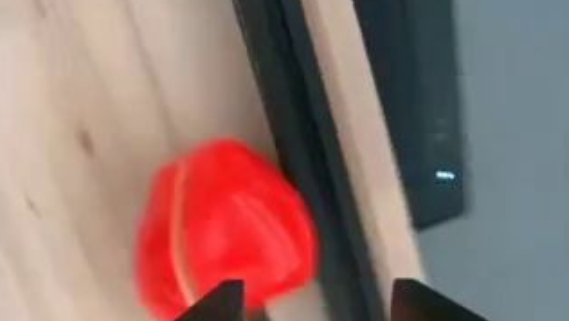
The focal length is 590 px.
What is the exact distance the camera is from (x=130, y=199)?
0.213 metres

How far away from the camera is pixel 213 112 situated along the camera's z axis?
0.704 ft

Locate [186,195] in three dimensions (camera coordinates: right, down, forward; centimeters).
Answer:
(-3.0, 1.1, 17.8)

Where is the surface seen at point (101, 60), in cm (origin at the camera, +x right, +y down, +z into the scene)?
(-6.4, -3.5, 20.6)

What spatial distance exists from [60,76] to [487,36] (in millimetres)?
1030

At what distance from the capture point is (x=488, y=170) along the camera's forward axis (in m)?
1.141

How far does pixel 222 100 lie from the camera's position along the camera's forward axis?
0.705ft

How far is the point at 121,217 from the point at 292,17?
9.4cm

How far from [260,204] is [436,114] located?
0.440 meters

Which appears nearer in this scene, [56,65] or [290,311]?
[56,65]

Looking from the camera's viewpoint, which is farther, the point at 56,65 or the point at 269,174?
the point at 56,65

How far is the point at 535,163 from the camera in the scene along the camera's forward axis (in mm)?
1159

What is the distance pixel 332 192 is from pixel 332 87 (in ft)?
0.121

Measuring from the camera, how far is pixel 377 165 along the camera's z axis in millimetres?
218

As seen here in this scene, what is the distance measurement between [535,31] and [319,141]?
41.48 inches

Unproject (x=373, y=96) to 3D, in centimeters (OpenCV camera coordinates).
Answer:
(3.3, -2.3, 22.0)

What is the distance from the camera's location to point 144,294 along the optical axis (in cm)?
18.5

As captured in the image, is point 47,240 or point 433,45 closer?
point 47,240

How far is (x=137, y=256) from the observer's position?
0.186 metres

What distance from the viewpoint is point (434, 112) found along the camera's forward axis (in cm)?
58.0

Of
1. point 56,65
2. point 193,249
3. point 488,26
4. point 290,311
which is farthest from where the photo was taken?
point 488,26

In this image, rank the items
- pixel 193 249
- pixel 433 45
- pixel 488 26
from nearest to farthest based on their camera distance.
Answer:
1. pixel 193 249
2. pixel 433 45
3. pixel 488 26
